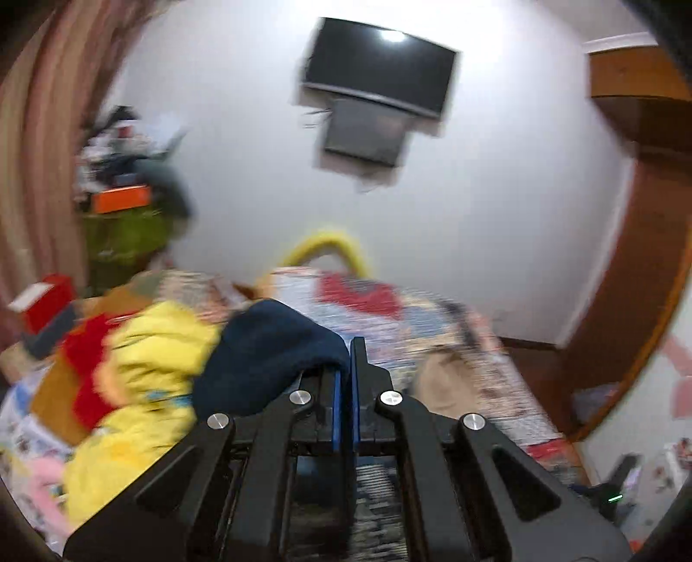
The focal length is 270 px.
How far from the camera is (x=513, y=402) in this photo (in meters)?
0.512

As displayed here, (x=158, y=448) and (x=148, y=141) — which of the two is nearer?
(x=158, y=448)

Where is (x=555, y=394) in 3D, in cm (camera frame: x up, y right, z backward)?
(-76.5, 137.6, -120.5)

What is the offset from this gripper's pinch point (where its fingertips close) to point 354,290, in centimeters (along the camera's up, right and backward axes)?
(0.5, 1.9, -51.6)

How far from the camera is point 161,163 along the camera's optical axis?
926mm

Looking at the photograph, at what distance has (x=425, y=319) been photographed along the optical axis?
64.8 centimetres

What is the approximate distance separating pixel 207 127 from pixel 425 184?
1.105 metres

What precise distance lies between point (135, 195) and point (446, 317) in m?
1.236

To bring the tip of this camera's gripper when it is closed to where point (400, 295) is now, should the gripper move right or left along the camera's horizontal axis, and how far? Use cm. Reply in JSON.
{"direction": "right", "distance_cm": 14.5}

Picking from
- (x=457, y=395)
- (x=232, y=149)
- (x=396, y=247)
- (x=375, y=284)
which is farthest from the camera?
(x=396, y=247)

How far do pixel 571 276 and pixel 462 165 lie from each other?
1.237m

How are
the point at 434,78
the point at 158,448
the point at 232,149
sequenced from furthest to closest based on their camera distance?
the point at 232,149, the point at 434,78, the point at 158,448

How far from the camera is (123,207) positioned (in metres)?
0.776

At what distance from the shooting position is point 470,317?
732mm

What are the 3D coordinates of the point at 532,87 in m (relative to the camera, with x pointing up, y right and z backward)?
(1.031, 1.004, -0.876)

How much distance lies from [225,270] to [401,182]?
40.55 inches

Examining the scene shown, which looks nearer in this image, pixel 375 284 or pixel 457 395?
pixel 457 395

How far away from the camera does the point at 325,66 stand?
0.860 meters

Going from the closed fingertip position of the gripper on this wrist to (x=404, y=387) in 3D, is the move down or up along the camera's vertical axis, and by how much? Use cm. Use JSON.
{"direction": "down", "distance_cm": 17.8}

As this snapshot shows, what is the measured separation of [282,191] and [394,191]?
1.729 ft

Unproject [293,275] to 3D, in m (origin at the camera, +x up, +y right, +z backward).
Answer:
(0.007, -0.125, -0.617)

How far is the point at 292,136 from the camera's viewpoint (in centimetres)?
106.3

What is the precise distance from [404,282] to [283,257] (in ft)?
2.148

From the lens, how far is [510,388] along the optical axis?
55.7 centimetres

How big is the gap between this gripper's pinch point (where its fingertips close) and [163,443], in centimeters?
31.2

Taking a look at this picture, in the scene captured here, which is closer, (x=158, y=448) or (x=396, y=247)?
(x=158, y=448)

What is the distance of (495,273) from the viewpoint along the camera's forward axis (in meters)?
1.399
